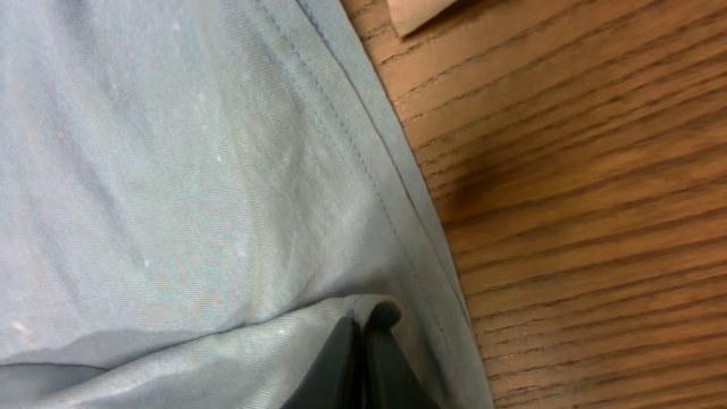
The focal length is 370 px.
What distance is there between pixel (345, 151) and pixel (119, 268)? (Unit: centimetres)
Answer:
The distance is about 11.0cm.
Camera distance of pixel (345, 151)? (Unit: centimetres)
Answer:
12.7cm, roughly.
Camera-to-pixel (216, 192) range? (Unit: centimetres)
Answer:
Its depth is about 14.0cm.
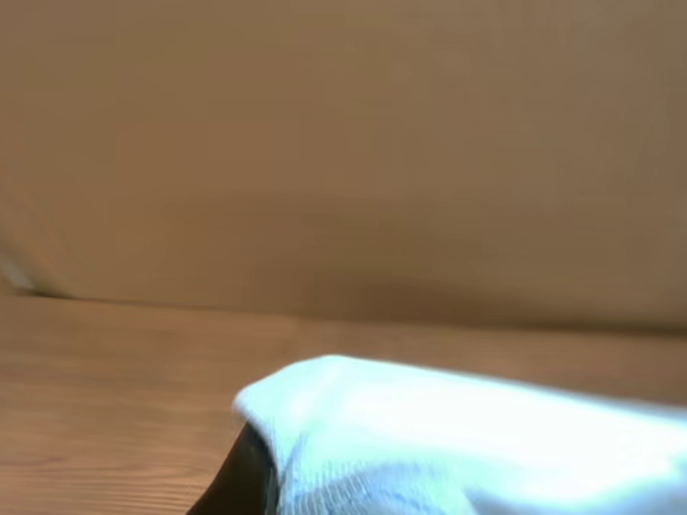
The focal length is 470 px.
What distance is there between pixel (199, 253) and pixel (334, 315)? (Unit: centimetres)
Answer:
The distance is about 23.4cm.
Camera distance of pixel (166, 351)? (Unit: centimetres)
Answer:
68.9cm, roughly.
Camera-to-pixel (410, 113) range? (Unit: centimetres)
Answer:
Its depth is about 43.6cm.
